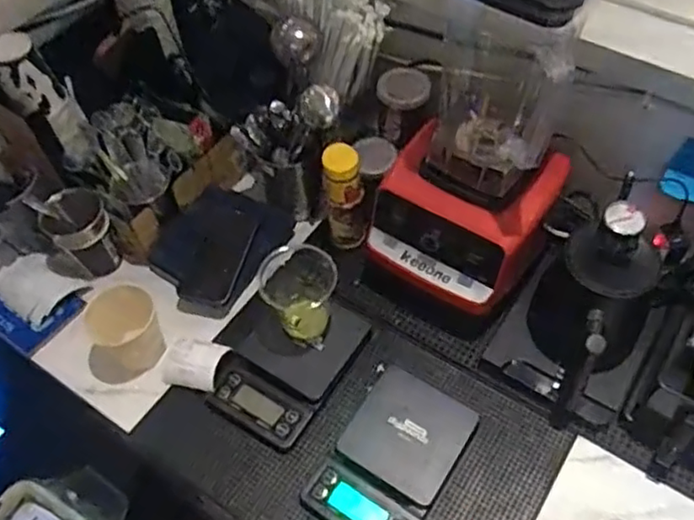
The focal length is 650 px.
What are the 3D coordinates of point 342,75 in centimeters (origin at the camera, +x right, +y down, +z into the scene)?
(-0.6, -23.9, 83.7)

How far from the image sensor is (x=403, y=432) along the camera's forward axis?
2.395ft

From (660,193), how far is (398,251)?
0.319m

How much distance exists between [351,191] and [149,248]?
29.1 centimetres

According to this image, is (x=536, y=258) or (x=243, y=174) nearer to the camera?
(x=536, y=258)

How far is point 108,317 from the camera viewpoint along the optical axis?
80.2 centimetres

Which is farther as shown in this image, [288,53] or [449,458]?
[288,53]

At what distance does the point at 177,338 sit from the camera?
839 mm

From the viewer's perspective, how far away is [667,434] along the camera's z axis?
0.698 m

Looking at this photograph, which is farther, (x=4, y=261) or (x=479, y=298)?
(x=4, y=261)

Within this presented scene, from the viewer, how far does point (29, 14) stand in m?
0.809

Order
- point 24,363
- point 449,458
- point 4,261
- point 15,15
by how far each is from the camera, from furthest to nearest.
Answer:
point 24,363
point 4,261
point 15,15
point 449,458

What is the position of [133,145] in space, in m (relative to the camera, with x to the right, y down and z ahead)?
(-0.282, -0.152, 0.865)

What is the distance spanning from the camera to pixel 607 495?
28.12 inches

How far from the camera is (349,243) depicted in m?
0.901

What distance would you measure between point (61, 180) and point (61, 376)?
0.256 m

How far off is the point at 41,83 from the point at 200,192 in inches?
9.44

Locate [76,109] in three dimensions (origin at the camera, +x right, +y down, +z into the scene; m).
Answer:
(-0.345, -0.192, 0.837)

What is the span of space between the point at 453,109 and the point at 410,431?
1.198ft

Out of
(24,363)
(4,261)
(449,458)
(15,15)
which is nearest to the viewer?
(449,458)

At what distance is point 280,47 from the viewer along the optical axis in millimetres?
840

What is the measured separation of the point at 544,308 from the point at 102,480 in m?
0.846

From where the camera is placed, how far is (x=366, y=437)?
28.80 inches
